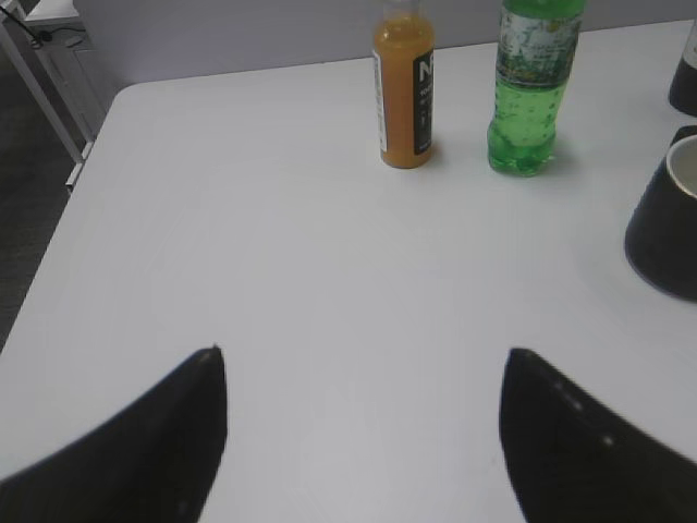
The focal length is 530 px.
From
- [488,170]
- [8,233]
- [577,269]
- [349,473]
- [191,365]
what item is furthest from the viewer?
[8,233]

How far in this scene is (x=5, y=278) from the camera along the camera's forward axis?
56.31 inches

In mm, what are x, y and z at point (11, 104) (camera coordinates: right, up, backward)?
(-1277, 534, -2023)

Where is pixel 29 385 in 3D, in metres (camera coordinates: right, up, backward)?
(-0.219, -0.095, -0.368)

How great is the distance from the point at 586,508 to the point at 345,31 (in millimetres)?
602

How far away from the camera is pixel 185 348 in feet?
1.250

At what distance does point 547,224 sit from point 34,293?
414 mm

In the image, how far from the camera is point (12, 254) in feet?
4.885

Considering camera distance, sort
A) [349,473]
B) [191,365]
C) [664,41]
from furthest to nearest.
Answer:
[664,41] > [349,473] > [191,365]

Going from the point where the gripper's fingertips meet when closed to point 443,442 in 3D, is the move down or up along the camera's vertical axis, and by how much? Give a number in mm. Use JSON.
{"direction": "down", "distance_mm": 87}

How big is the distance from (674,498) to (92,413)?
362mm

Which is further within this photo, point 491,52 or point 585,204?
point 491,52

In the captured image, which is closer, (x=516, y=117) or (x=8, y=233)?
(x=516, y=117)

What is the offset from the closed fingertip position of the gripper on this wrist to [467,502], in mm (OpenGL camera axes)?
(63, -111, -182)

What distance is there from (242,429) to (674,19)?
2.200 feet

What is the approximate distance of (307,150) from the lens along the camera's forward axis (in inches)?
20.73

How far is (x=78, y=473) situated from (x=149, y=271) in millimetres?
382

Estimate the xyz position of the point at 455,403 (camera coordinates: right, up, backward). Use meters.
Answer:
(0.066, -0.100, -0.342)

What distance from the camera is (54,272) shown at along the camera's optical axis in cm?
43.5

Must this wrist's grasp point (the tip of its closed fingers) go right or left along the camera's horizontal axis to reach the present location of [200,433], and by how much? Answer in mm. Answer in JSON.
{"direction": "left", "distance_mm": 31}

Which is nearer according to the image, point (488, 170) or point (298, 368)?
point (298, 368)

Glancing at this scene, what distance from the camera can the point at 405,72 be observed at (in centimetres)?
42.7

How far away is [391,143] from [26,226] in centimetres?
146.1

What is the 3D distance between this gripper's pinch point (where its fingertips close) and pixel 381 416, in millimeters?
232

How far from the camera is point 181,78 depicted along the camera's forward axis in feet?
2.069

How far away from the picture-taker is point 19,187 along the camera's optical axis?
5.525 ft

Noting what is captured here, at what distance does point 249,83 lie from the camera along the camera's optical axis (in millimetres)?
616
